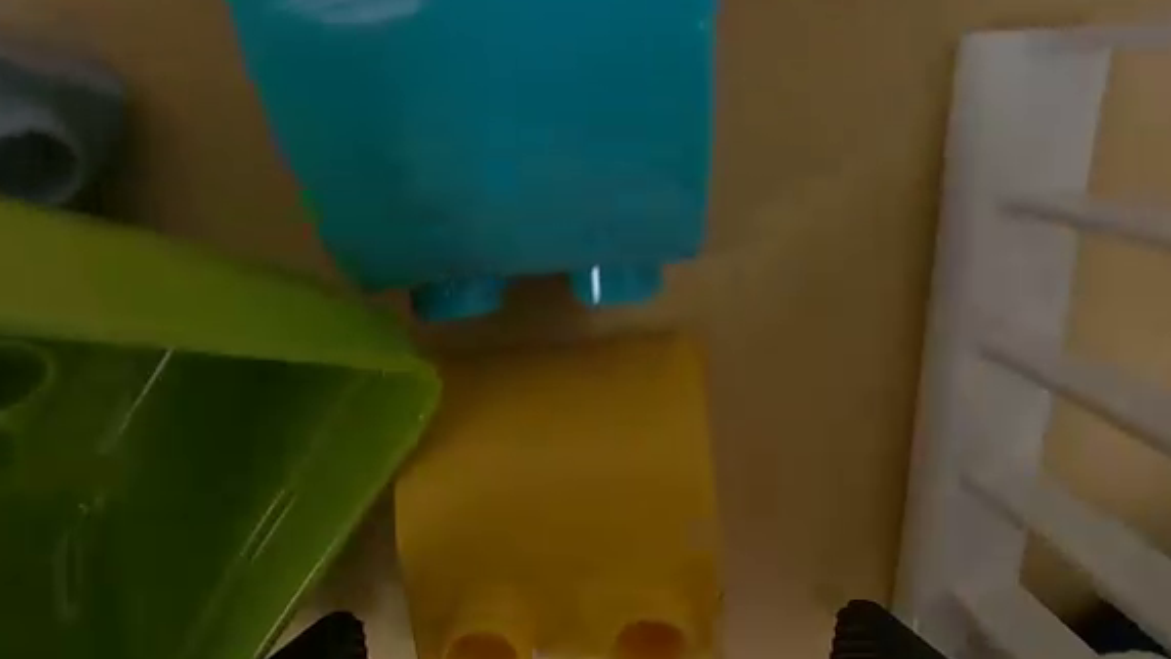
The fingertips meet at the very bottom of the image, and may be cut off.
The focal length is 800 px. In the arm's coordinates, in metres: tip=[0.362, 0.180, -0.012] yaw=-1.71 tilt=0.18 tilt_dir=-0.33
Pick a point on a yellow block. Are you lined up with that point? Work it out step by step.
Yellow block: at (568, 518)
Spot straight below the gripper: (603, 651)
Offset right in the picture ≈ -0.004 m
Offset up in the picture ≈ 0.024 m
Picture right, in the arm's axes = (cos(yaw), sin(yaw)) = (cos(-1.71), sin(-1.71)) = (-0.139, -0.990)
Picture up, in the arm's axes = (-sin(yaw), cos(yaw)) = (0.990, -0.139)
Move = offset right × picture right + offset up × picture up = -0.004 × (-0.139, -0.990) + 0.024 × (0.990, -0.139) = (0.024, 0.001) m
Goal = tip + move = (0.362, 0.180) + (0.024, 0.001) = (0.386, 0.181) m
Length of the move = √(0.024² + 0.001²) = 0.024 m
Lined up (within 0.02 m)? 0.024 ≥ 0.02, so no
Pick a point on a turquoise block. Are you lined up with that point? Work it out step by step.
Turquoise block: at (502, 86)
Spot straight below the gripper: (603, 651)
Offset right in the picture ≈ -0.009 m
Offset up in the picture ≈ 0.062 m
Picture right, in the arm's axes = (cos(yaw), sin(yaw)) = (cos(-1.71), sin(-1.71)) = (-0.139, -0.990)
Picture up, in the arm's axes = (-sin(yaw), cos(yaw)) = (0.990, -0.139)
Move = offset right × picture right + offset up × picture up = -0.009 × (-0.139, -0.990) + 0.062 × (0.990, -0.139) = (0.063, 0.000) m
Goal = tip + move = (0.362, 0.180) + (0.063, 0.000) = (0.425, 0.180) m
Length of the move = √(0.063² + 0.000²) = 0.063 m
Lined up (within 0.02 m)? 0.063 ≥ 0.02, so no
